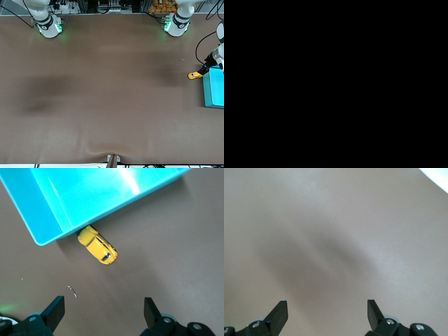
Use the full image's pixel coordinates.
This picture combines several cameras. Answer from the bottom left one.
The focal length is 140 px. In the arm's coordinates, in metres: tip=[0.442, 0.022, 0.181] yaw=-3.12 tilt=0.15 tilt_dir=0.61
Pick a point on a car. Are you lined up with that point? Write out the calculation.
Car: pixel (98, 245)
Spot straight below the gripper: (118, 265)
Offset right in the image ≈ -0.042 m
Offset up in the image ≈ 0.056 m
Image right, in the arm's axes = (cos(yaw), sin(yaw)) = (cos(-3.12), sin(-3.12)) = (-1.000, -0.022)
Image up, in the arm's axes = (-sin(yaw), cos(yaw)) = (0.022, -1.000)
Move = offset right × image right + offset up × image up = -0.042 × (-1.000, -0.022) + 0.056 × (0.022, -1.000) = (0.043, -0.055) m
Target = tip + move = (0.442, 0.022) + (0.043, -0.055) = (0.485, -0.033) m
Distance to move = √(0.043² + (-0.055)²) = 0.070 m
Lined up (within 0.02 m)? 0.070 ≥ 0.02, so no
